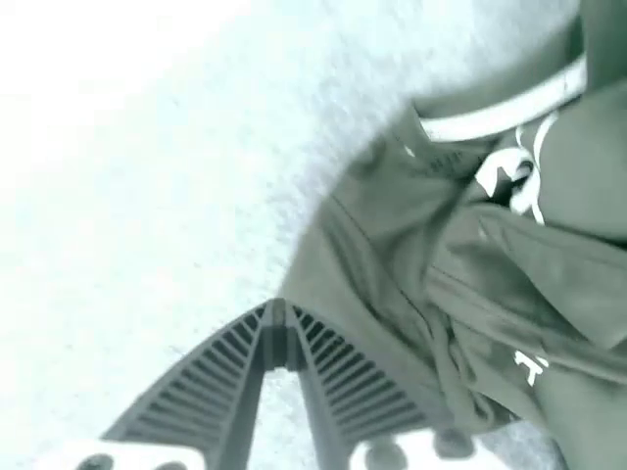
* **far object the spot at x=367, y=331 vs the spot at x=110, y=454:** spot at x=367, y=331
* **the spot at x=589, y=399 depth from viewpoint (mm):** 184
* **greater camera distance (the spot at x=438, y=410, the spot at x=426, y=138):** spot at x=426, y=138
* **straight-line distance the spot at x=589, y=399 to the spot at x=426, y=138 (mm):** 155
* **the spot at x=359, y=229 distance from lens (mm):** 261
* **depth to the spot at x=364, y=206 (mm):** 264
